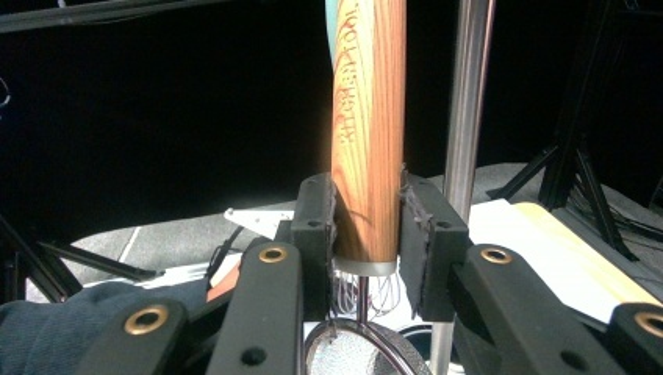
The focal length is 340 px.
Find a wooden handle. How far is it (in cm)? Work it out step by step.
Position in the image: (369, 60)
Edges: (334, 136), (402, 138)
Size in the image = √((402 - 334)² + (138 - 136)²) = 68 px
Physical size ≈ 2.0 cm
Distance from the camera = focal length · physical size / size in the image = 340 · 2.0 / 68 = 10.0 cm
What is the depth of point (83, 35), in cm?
104.7
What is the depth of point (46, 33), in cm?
103.2
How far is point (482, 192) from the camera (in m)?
1.679
